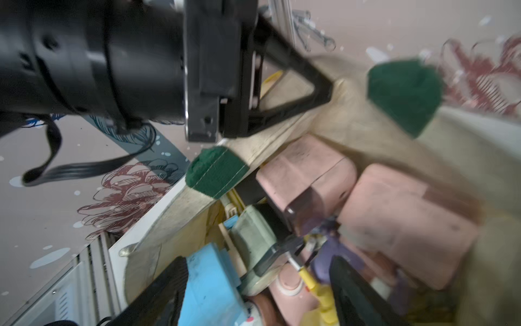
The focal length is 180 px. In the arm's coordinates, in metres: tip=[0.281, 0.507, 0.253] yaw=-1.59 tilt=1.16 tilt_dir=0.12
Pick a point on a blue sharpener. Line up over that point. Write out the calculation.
Blue sharpener: pixel (211, 282)
Going straight down, the gripper lands at: (300, 295)
Gap right in the image ≈ -0.065 m
Gap up in the image ≈ 0.002 m
Image right, in the arm's axes = (cos(yaw), sin(yaw)) = (cos(-1.59), sin(-1.59)) = (-0.019, -1.000)
Image up, in the arm's axes = (-sin(yaw), cos(yaw)) = (1.000, -0.019)
Move = gap right × image right + gap up × image up = -0.065 × (-0.019, -1.000) + 0.002 × (1.000, -0.019) = (0.003, 0.065) m
Goal = tip + move = (0.281, 0.507) + (0.003, 0.065) = (0.284, 0.572) m
Length of the move = √(0.003² + 0.065²) = 0.065 m
Lined up before moving (within 0.02 m)? 0.065 ≥ 0.02, so no
